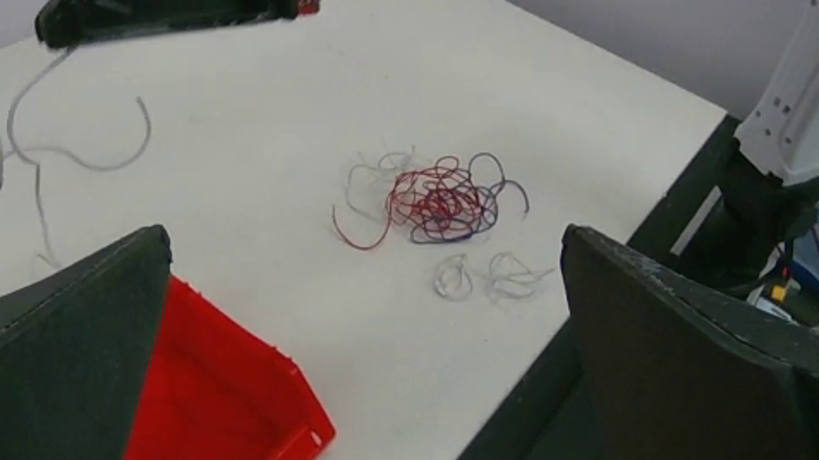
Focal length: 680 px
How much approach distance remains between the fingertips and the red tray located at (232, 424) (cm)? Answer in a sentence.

The remaining forward travel before the fingers are even with the red tray located at (232, 424) is 8.6 cm.

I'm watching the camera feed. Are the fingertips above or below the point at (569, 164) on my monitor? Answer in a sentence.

In the 2D image, the fingertips are below the point at (569, 164).

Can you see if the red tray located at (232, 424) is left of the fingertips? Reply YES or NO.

YES

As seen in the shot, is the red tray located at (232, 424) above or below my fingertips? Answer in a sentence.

The red tray located at (232, 424) appears below the fingertips in the shot.

